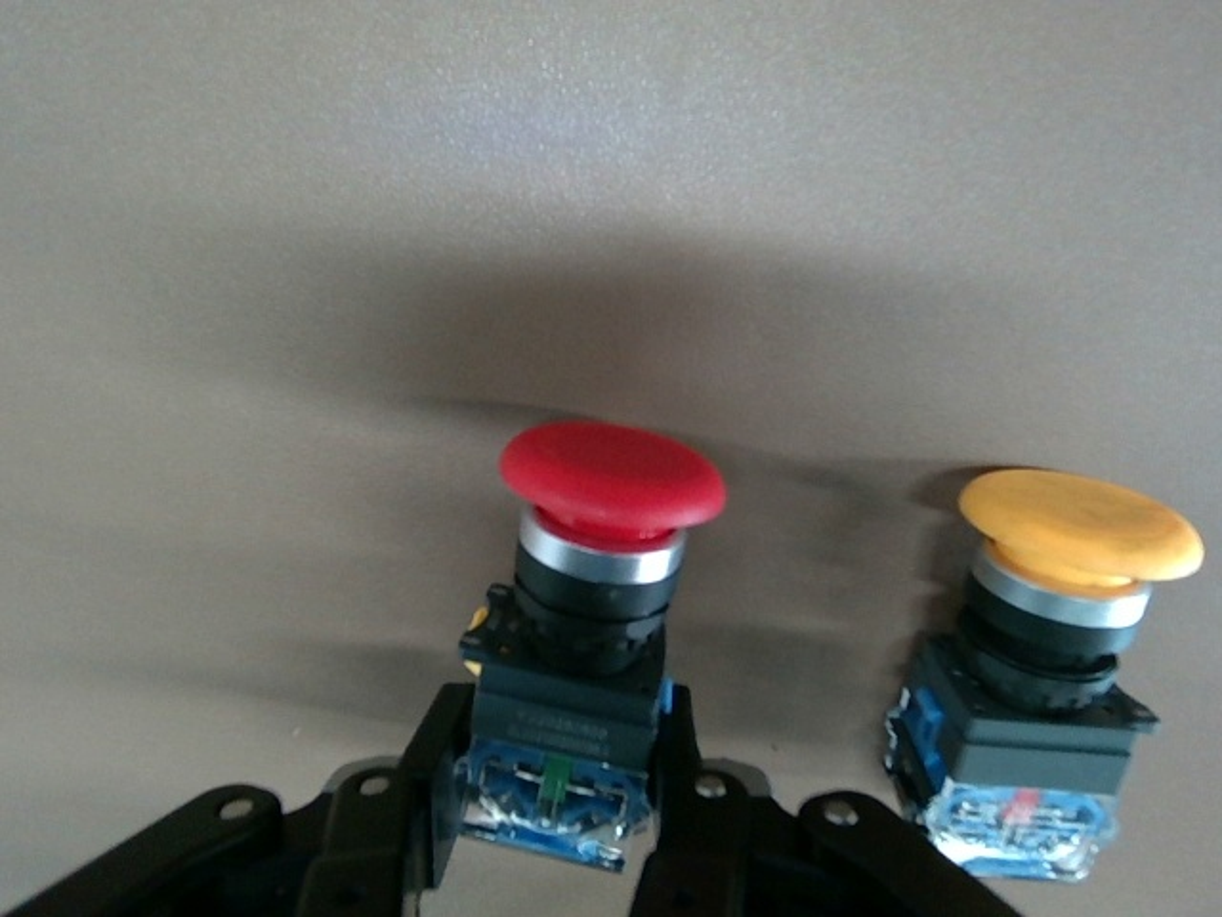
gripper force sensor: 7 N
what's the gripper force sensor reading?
the gripper force sensor reads 7 N.

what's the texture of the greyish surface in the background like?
plain with a fine grainy speckle

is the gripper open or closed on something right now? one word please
closed

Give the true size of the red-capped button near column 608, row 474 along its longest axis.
39 mm

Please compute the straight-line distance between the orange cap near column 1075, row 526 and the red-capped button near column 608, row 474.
84 mm

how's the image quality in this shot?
it's a bit soft and grainy, with fine details looking smeared.

